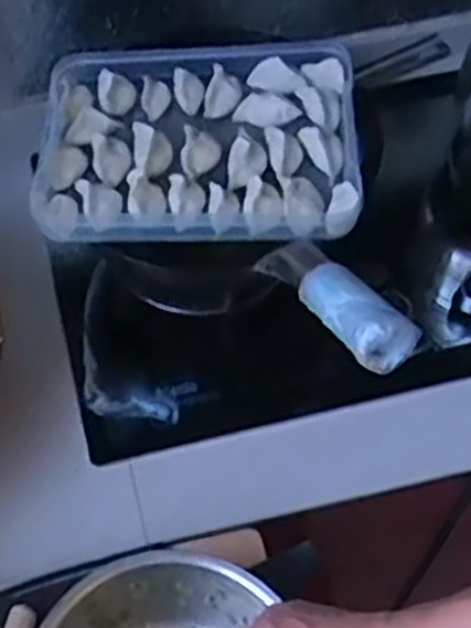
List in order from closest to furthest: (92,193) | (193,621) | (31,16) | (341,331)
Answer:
(341,331) < (193,621) < (92,193) < (31,16)

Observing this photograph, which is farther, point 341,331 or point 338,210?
point 338,210

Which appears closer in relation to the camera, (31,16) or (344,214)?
(344,214)

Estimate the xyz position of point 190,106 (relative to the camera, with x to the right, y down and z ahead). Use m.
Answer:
(-0.045, -0.205, 0.861)

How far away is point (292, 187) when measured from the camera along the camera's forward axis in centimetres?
77.5

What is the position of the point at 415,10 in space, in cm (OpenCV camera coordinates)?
(22.7, -38.5, 112.4)

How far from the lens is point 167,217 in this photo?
2.479 ft

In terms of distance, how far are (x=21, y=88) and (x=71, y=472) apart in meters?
0.47

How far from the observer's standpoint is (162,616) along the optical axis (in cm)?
69.5

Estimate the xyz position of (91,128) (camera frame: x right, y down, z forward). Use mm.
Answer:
(-143, -182, 848)

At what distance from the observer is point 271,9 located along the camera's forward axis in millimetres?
1060

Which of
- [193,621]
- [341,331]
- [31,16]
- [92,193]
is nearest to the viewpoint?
[341,331]

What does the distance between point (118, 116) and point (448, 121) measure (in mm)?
471

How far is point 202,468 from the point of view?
0.82 m

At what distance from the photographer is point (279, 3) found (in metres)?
1.06

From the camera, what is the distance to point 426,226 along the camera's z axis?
1133 mm

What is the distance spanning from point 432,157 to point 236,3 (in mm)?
326

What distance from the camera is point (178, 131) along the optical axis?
82.9cm

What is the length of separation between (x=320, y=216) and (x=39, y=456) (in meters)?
0.36

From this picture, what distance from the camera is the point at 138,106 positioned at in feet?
2.83

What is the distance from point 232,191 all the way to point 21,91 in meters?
0.38

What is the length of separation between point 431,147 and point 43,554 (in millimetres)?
717

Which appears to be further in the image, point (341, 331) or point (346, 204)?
point (346, 204)
